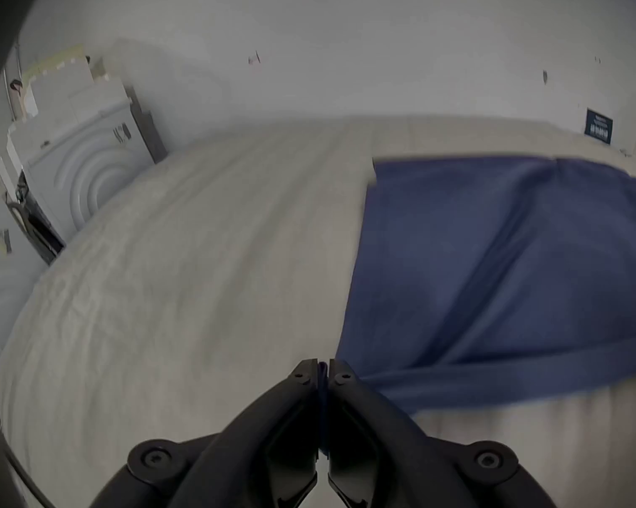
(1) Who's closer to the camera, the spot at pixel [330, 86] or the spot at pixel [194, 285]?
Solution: The spot at pixel [194, 285], by the look of it.
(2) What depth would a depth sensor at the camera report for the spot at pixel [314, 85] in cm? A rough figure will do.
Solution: About 66 centimeters.
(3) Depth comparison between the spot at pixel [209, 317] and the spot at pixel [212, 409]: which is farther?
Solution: The spot at pixel [209, 317] is the more distant one.
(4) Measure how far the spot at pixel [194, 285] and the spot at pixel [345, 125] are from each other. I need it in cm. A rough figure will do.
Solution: Roughly 52 centimeters in a straight line.
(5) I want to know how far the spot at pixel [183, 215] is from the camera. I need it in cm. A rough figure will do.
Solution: I'd say 33 centimeters.
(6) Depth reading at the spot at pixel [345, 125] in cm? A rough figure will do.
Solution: I'd say 54 centimeters.
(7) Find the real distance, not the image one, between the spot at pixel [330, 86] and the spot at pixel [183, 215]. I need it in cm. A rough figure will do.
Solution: The distance is about 63 centimeters.
